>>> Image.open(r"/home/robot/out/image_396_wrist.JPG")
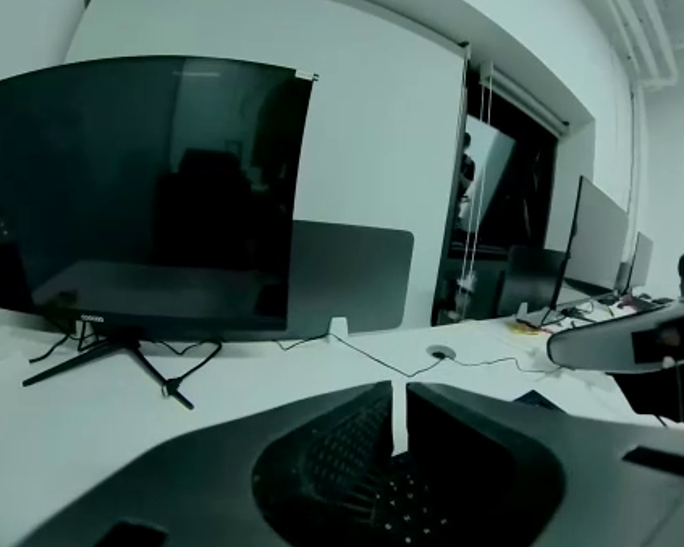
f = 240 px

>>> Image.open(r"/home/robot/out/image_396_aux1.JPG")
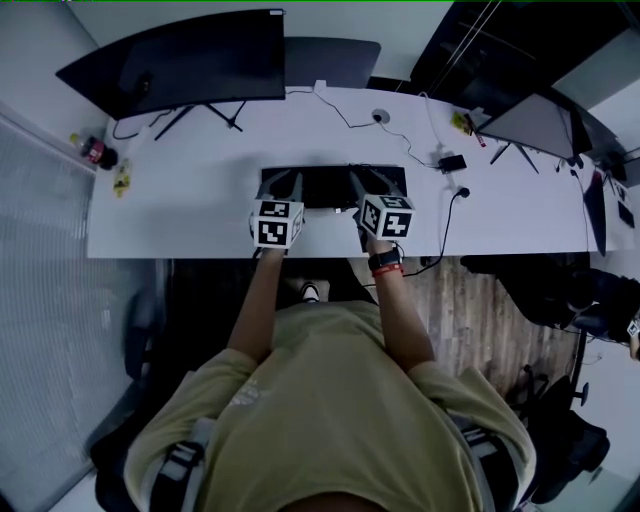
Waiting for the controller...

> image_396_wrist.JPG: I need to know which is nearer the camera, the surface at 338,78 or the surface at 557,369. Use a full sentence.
The surface at 338,78 and the surface at 557,369 differ in depth, and the closer of them is the surface at 557,369.
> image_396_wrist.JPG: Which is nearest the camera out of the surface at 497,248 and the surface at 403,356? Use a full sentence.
In the comparison between the surface at 497,248 and the surface at 403,356, the closer to the camera is the surface at 403,356.
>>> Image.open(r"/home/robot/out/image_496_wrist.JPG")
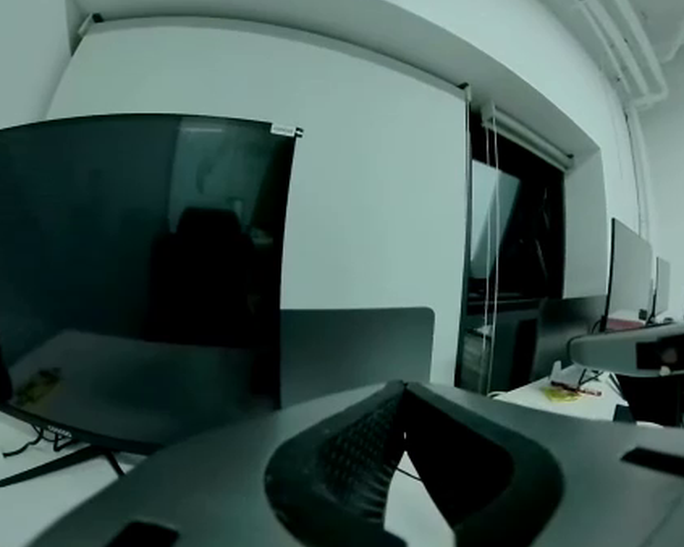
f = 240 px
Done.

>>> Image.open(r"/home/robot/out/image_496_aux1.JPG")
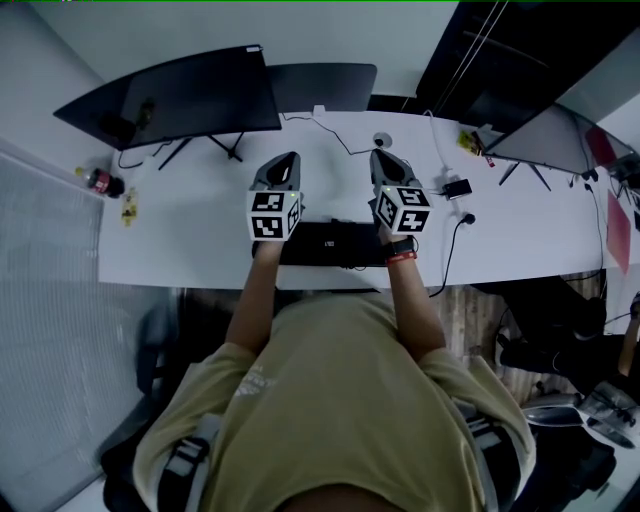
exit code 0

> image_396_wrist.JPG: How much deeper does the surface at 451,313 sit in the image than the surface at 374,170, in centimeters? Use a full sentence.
From the camera, the surface at 451,313 is more distant than the surface at 374,170 by 34.5 cm.
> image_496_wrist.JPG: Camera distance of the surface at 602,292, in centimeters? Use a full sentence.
Measured from the camera, the surface at 602,292 is 77.0 cm away.
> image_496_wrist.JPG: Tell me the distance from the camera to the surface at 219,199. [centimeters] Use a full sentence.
The surface at 219,199 sits 21.8 cm from the camera.
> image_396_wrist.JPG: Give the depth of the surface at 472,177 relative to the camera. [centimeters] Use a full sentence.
The z-distance from the camera to the surface at 472,177 is 90.4 cm.
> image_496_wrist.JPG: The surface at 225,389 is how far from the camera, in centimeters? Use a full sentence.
The distance from the camera to the surface at 225,389 comes out to 24.3 cm.
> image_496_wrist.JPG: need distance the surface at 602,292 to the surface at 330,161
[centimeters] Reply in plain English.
Straight-line distance, the surface at 602,292 to the surface at 330,161: 134.8 cm.
